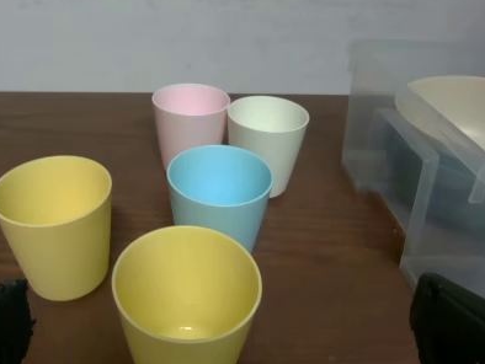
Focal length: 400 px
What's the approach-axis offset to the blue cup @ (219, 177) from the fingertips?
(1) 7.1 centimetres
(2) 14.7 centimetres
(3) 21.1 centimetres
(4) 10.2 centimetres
(3) 21.1 centimetres
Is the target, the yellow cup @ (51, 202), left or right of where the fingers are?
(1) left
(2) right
(1) left
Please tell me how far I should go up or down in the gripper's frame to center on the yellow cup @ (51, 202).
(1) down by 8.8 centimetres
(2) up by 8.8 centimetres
(1) down by 8.8 centimetres
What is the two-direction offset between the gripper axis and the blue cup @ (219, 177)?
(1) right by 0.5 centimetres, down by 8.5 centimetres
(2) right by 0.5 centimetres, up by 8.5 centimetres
(1) right by 0.5 centimetres, down by 8.5 centimetres
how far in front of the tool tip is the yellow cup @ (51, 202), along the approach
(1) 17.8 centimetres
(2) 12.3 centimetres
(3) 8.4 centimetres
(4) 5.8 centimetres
(1) 17.8 centimetres
